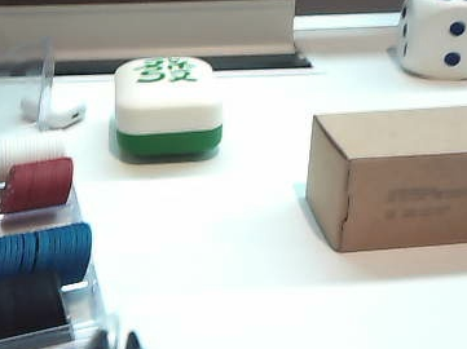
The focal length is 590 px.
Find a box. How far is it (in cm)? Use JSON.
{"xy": [445, 172], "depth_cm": 35.2}
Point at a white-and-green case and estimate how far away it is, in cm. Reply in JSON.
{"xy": [167, 106], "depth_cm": 44.7}
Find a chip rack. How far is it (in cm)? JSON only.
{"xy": [20, 288], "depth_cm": 28.8}
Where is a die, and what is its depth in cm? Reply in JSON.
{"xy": [448, 32], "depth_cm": 59.1}
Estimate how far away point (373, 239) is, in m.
0.366
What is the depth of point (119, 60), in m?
0.686
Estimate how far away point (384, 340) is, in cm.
30.5
